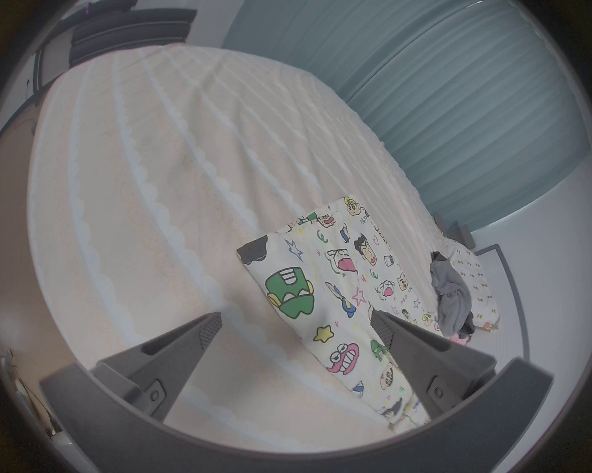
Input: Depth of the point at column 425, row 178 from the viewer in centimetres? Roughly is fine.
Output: 110 centimetres
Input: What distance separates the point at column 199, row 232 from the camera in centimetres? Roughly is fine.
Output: 14 centimetres
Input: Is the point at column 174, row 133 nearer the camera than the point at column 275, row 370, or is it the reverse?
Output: the point at column 275, row 370
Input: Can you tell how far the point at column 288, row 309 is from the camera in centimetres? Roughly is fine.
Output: 15 centimetres
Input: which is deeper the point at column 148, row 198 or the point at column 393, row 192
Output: the point at column 393, row 192
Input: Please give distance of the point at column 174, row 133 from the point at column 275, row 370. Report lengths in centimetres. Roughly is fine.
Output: 30 centimetres
